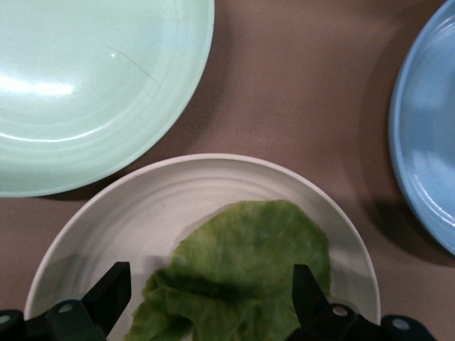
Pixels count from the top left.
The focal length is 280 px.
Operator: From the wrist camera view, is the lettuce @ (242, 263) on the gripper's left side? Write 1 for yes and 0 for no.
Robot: 0
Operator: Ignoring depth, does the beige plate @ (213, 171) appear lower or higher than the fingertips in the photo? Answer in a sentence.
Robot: The beige plate @ (213, 171) is higher in the photo.
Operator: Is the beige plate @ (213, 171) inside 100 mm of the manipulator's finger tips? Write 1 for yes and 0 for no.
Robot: 1
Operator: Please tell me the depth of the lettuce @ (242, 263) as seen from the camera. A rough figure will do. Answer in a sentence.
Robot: The lettuce @ (242, 263) appears at a camera distance of 157 mm.
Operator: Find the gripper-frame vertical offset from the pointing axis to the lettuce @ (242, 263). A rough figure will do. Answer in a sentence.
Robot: For the arm to point straight at the lettuce @ (242, 263), its up/down shift in the gripper's own frame is 11 mm up.
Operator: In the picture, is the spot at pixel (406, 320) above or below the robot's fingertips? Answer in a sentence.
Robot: In the picture, the spot at pixel (406, 320) is below the robot's fingertips.
